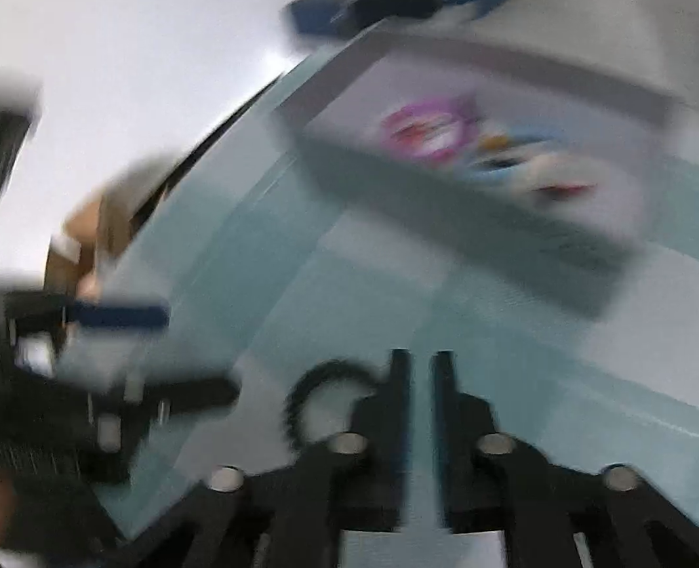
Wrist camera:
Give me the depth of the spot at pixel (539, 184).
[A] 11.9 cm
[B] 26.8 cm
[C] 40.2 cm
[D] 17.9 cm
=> [D]
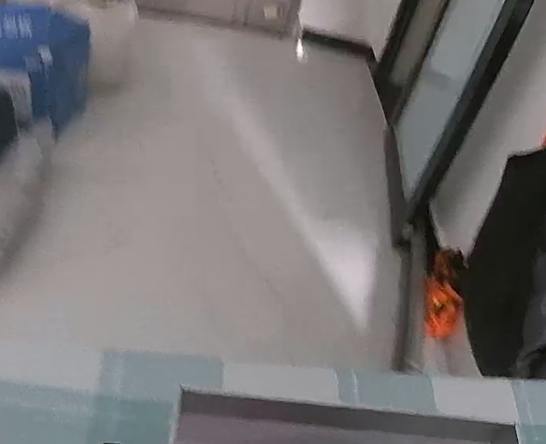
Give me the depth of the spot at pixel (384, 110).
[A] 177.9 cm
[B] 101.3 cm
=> [A]
